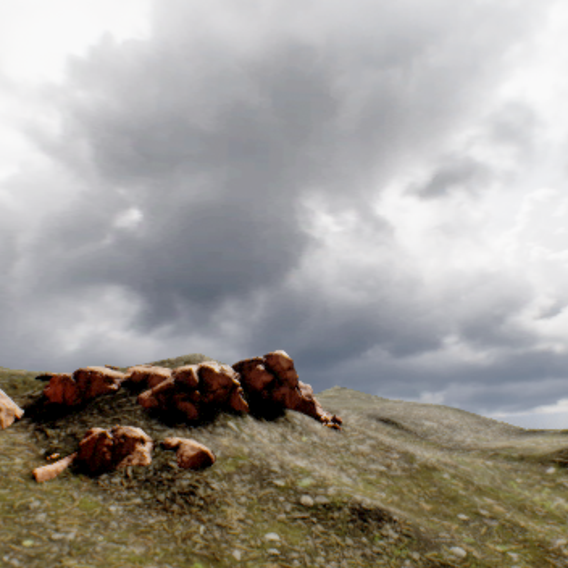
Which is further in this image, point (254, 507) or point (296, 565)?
point (254, 507)

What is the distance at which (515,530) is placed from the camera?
4524cm

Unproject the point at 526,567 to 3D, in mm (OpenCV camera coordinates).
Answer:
(18886, 21624, 39797)

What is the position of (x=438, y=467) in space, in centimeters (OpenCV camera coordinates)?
(1750, 2020, 5767)

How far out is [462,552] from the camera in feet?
134

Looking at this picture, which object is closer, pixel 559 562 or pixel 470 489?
pixel 559 562

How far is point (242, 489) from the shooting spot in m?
46.1

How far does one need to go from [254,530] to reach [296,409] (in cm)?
2714

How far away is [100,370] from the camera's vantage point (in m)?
62.9

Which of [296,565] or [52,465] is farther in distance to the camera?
[52,465]

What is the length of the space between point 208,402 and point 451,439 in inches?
1650

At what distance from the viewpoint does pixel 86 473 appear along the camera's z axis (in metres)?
48.0

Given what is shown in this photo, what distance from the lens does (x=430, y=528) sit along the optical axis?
44.1 metres

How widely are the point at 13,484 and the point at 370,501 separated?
28857 mm

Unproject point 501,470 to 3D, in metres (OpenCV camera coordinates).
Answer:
(26.03, 21.94, 60.65)

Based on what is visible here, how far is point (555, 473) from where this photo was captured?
59.9 metres

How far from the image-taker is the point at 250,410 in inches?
2385

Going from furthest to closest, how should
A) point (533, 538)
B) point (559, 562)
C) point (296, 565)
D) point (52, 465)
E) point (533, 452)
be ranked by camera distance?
1. point (533, 452)
2. point (52, 465)
3. point (533, 538)
4. point (559, 562)
5. point (296, 565)

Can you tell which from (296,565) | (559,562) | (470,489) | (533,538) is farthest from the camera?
(470,489)

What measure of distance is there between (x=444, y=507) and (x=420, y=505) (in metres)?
2.32

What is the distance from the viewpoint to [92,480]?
47.0 meters

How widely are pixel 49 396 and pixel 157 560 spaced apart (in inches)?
1248

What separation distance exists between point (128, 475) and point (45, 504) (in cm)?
655
